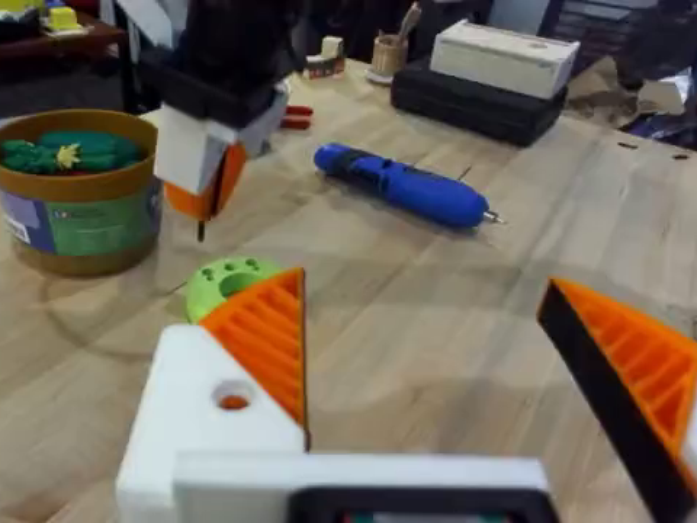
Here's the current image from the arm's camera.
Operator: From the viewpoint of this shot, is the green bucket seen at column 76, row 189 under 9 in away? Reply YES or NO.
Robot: NO
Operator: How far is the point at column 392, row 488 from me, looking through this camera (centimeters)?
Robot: 10.1 cm
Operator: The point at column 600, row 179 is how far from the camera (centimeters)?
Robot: 73.1 cm
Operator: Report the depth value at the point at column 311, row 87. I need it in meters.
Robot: 0.901 m
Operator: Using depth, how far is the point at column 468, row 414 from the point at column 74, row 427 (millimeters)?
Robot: 257 mm
